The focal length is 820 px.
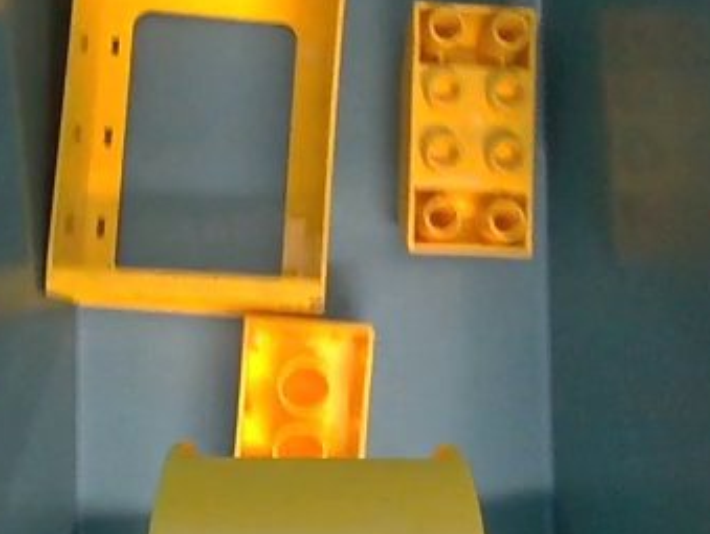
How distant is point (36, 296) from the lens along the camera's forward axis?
17.9cm

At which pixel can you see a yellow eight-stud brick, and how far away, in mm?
(474, 122), 213 mm

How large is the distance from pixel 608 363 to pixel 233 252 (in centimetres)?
9.9

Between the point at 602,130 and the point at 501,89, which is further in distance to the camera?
the point at 501,89

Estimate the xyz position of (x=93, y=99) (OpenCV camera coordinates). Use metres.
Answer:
(-0.068, -0.043, 0.213)

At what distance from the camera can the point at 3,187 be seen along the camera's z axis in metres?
0.16

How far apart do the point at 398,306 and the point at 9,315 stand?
0.338 ft

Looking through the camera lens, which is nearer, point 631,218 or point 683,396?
point 683,396

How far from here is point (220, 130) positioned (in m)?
0.22

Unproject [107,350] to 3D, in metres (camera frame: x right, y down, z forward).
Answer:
(-0.066, 0.022, 0.213)

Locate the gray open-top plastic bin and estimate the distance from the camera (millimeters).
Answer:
(681, 260), 157 millimeters

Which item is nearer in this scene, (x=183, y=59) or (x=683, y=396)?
(x=683, y=396)

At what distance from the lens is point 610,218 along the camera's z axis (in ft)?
0.62

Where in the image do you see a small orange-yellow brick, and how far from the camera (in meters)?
(306,390), 0.195 meters

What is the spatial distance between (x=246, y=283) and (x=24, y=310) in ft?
0.16

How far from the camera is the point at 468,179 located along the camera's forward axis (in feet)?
0.69

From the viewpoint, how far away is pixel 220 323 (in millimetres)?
218

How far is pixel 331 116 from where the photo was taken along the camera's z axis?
7.75 inches

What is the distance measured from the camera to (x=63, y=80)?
20.6 cm

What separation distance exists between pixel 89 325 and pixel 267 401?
0.06 meters
